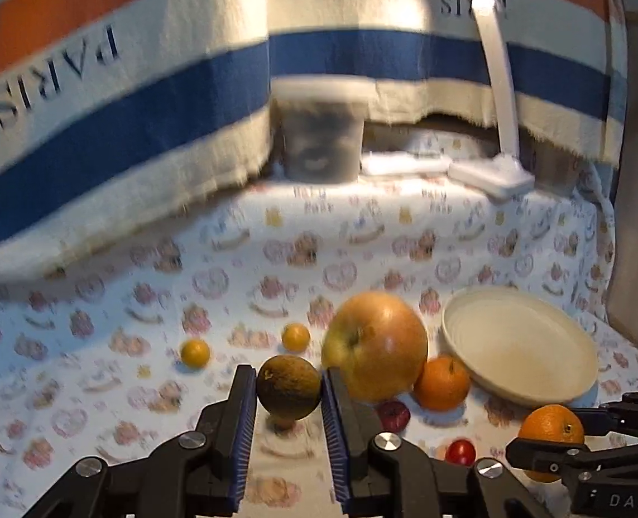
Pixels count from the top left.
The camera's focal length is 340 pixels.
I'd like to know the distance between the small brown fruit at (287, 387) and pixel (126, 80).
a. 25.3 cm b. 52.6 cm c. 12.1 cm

a.

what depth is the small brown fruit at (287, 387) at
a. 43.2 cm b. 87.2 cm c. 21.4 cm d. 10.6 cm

d.

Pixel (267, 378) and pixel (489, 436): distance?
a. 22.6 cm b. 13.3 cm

a.

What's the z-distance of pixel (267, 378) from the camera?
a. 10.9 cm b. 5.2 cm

a.

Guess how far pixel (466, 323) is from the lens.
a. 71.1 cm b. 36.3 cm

b.

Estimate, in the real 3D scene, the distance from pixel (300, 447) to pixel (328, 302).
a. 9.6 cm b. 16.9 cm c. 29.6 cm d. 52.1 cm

b.

